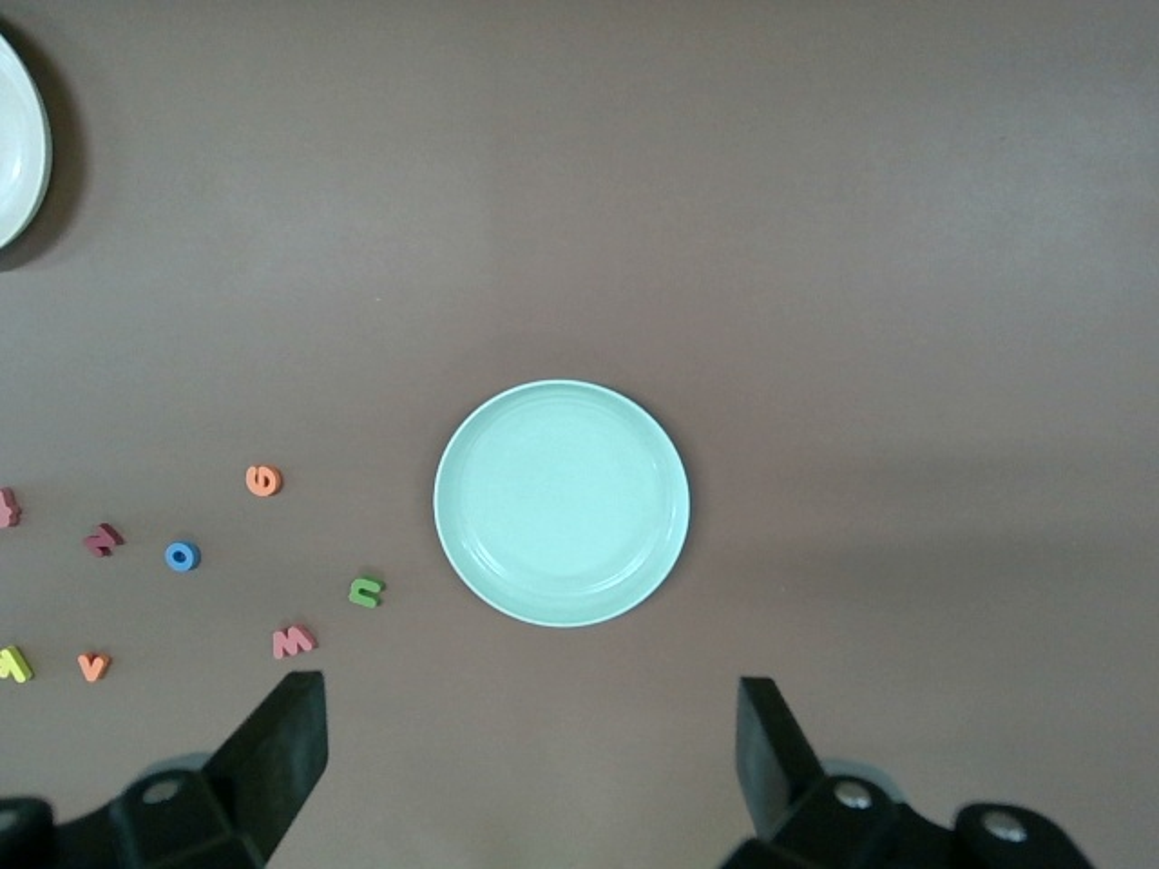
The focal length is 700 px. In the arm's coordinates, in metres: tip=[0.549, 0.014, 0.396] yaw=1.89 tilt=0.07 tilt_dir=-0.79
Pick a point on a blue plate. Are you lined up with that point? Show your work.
Blue plate: at (562, 484)
Where the gripper would land: (598, 439)
Error right in the image ≈ -0.029 m
Error up in the image ≈ -0.037 m
Image right, in the arm's axes = (cos(yaw), sin(yaw)) = (cos(1.89), sin(1.89)) = (-0.314, 0.949)
Image up, in the arm's axes = (-sin(yaw), cos(yaw)) = (-0.949, -0.314)
Move = error right × image right + error up × image up = -0.029 × (-0.314, 0.949) + (-0.037) × (-0.949, -0.314) = (0.044, -0.016) m
Goal = tip + move = (0.549, 0.014) + (0.044, -0.016) = (0.593, -0.002) m
Distance to move = √(0.044² + (-0.016)²) = 0.047 m
Lined up (within 0.02 m)? 0.047 ≥ 0.02, so no
